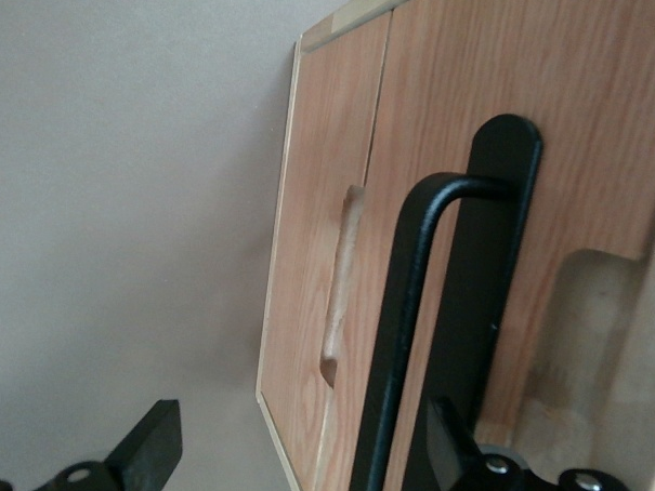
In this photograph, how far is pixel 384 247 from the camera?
0.652 ft

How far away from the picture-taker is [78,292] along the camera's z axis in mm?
326

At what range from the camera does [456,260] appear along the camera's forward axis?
0.146m

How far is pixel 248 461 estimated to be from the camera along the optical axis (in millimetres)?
420

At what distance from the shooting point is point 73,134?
0.977 feet

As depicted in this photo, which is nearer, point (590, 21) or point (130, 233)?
point (590, 21)

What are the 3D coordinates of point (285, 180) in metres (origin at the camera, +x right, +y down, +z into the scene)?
(-0.035, -0.054, 0.351)

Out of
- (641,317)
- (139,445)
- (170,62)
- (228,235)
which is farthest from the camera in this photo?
(228,235)

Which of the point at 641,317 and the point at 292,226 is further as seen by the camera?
the point at 292,226

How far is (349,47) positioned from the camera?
9.80 inches

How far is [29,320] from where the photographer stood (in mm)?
318

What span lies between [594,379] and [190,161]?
0.301 m

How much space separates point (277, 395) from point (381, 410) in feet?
0.740

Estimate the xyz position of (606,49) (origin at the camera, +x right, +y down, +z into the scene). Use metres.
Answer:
(0.072, -0.051, 0.107)

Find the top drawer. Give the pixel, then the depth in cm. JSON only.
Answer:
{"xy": [492, 201], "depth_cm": 13.3}

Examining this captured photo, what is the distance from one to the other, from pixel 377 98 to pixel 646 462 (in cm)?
17.8

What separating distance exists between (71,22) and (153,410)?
0.900ft

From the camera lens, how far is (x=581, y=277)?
0.359 feet
